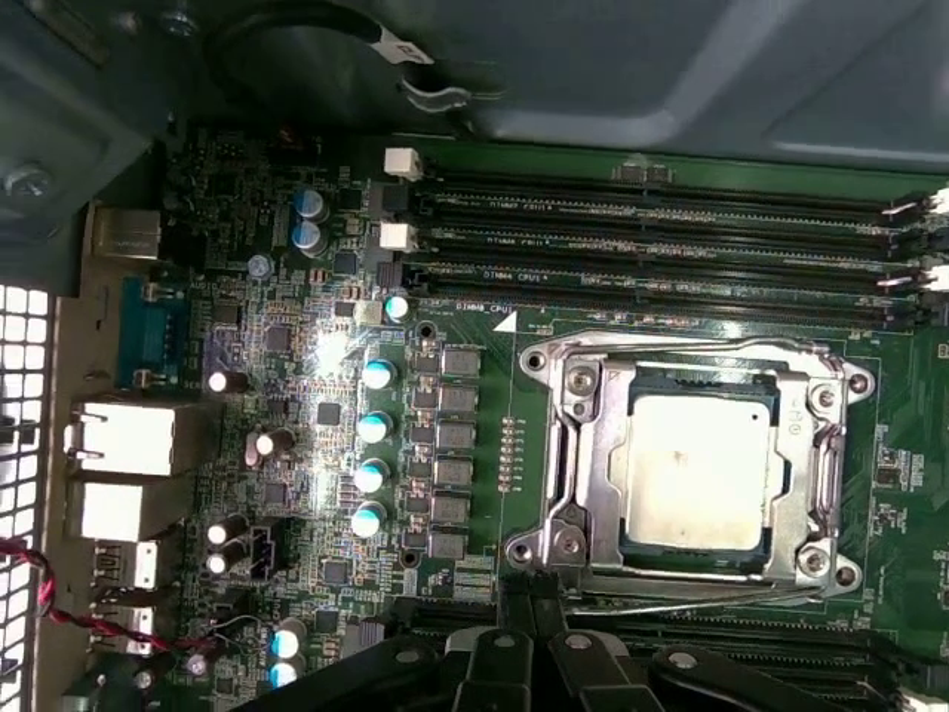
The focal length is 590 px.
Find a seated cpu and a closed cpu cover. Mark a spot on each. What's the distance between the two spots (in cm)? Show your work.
Seated cpu: pixel (697, 475), depth: about 16.2 cm
Closed cpu cover: pixel (582, 462), depth: about 16.5 cm
Offset across the image: about 3.2 cm
Depth offset = 16.5 - 16.2 = 0.3 cm
Distance = sqrt(offset across the image^2 + depth offset^2) = sqrt(3.2^2 + 0.3^2) = 3.2 cm
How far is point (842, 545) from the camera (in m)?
0.170
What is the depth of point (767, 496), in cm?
16.3
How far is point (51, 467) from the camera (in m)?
0.138
